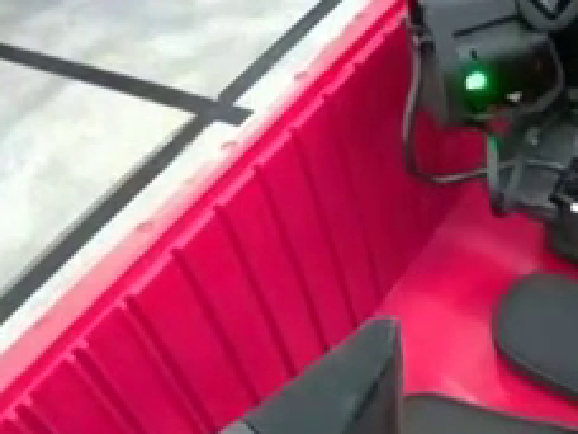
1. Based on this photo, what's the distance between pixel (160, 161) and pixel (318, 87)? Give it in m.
It comes to 1.902 meters.
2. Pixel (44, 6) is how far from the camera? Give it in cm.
Pixel (44, 6) sits about 324.7 centimeters away.
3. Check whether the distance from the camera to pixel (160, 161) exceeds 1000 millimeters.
yep
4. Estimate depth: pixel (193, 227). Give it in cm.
Somewhere near 43.0 centimeters.
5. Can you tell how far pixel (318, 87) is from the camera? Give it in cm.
About 48.2 centimeters from the camera.
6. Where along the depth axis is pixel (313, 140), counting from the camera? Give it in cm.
It's 48.3 centimeters away.
